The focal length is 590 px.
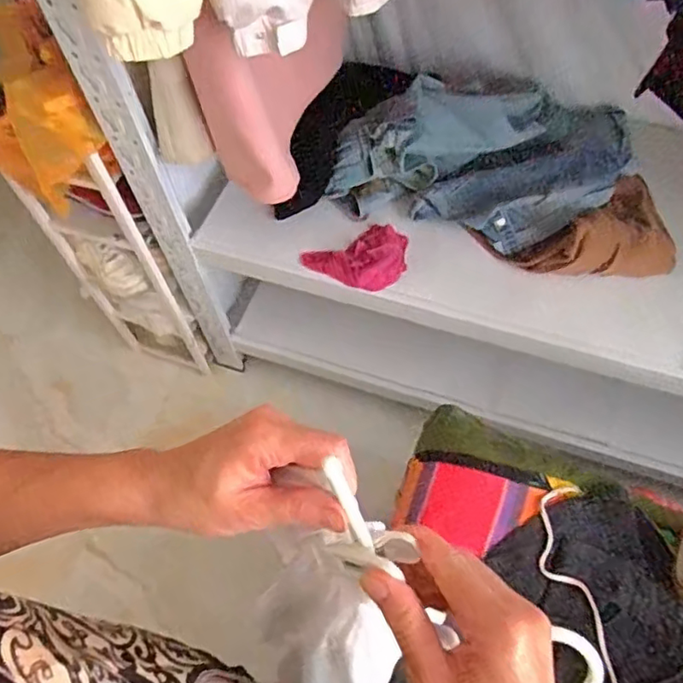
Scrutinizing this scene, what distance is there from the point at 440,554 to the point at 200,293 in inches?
41.71

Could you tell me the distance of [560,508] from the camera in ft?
2.79

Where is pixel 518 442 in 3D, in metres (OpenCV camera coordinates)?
(0.281, 0.161, 0.941)

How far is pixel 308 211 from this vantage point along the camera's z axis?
1.16m

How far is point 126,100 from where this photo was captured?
903mm

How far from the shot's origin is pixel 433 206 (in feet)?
3.71

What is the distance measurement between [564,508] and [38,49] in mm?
1114

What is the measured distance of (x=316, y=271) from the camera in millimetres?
1114

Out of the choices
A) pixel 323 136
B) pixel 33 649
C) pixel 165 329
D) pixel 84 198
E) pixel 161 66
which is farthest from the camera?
pixel 165 329

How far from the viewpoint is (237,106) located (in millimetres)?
920

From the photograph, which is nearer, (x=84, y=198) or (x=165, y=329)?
(x=84, y=198)

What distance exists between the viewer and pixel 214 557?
1.17 m

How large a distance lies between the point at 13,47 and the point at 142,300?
55.6cm

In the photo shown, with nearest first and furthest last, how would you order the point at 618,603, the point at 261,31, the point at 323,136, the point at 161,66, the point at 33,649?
the point at 33,649
the point at 261,31
the point at 618,603
the point at 161,66
the point at 323,136

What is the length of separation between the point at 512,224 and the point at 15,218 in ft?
4.88

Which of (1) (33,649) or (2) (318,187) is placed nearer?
(1) (33,649)

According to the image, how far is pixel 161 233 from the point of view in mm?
1116

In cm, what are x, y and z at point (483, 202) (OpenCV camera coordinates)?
(27.4, -26.7, 114.2)

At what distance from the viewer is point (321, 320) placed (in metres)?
1.61

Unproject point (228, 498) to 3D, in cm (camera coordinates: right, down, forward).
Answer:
(-6.5, 9.0, 34.1)

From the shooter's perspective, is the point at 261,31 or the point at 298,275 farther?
the point at 298,275

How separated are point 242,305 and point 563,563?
1011 mm

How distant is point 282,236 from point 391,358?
65.4cm
